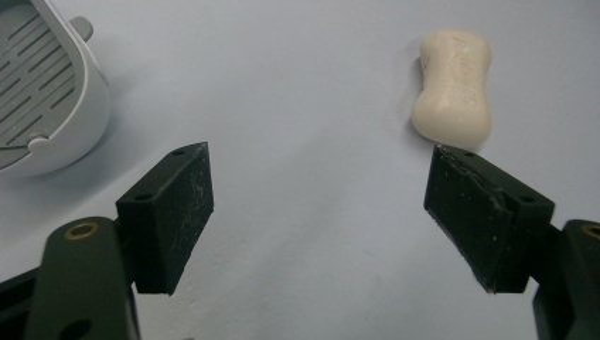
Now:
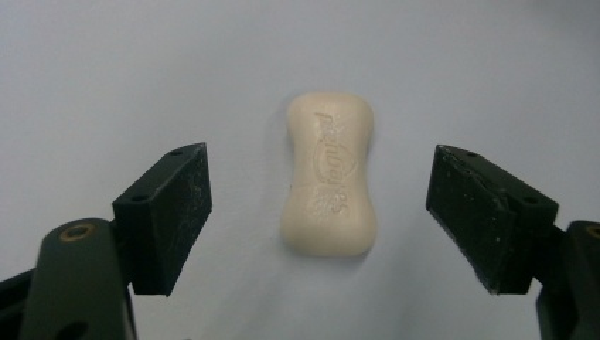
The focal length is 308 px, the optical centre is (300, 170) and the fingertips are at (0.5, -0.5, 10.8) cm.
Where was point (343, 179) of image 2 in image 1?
[472, 82]
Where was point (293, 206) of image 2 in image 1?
[426, 99]
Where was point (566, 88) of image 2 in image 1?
out of view
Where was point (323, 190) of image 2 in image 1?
[456, 87]
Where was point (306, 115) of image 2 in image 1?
[444, 37]
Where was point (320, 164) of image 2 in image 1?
[455, 69]
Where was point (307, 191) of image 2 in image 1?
[443, 86]
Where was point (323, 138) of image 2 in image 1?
[458, 54]
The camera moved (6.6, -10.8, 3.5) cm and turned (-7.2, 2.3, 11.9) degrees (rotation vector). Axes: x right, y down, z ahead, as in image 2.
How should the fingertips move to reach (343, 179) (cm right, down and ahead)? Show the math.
In image 1: (472, 82)
Lens distortion: small
Without the rotation = (472, 82) rotated by (7.2, -2.3, -11.9) degrees = (438, 7)
Shift in y = 7 - 179 = -172 px
Pixels from centre = 7 - 170 = -163 px
Depth = (focal length * move down - pixels from centre * move ahead) / shift = (308 * (-10.8) - (-163) * 3.5) / (-172) = (-3326.4 - (-570.5)) / (-172) = -2755.9 / (-172) = 16.0 cm
Right of the camera = (x - centre x) * depth / focal length = (343 - 300) * 16.0 / 308 = 2.2 cm
Down from the camera = (y - centre y) * depth / focal length = (179 - 170) * 16.0 / 308 = 0.5 cm
Offset = (right, down, depth) - fingertips = (2.2, 0.5, 16.0) - (0.5, -0.5, 10.8) = (1.7, 1.0, 5.2) cm
Between the fingers? no
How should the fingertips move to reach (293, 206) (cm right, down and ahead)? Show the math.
In image 1: (426, 99)
Lens distortion: small
Without the rotation = (426, 99) rotated by (7.2, -2.3, -11.9) degrees = (395, 34)
Shift in y = 34 - 206 = -172 px
Pixels from centre = 34 - 170 = -136 px
Depth = (focal length * move down - pixels from centre * move ahead) / shift = (308 * (-10.8) - (-136) * 3.5) / (-172) = (-3326.4 - (-476)) / (-172) = -2850.4 / (-172) = 16.6 cm
Right of the camera = (x - centre x) * depth / focal length = (293 - 300) * 16.6 / 308 = -0.4 cm
Down from the camera = (y - centre y) * depth / focal length = (206 - 170) * 16.6 / 308 = 1.9 cm
Offset = (right, down, depth) - fingertips = (-0.4, 1.9, 16.6) - (0.5, -0.5, 10.8) = (-0.9, 2.4, 5.8) cm
Between the fingers? no
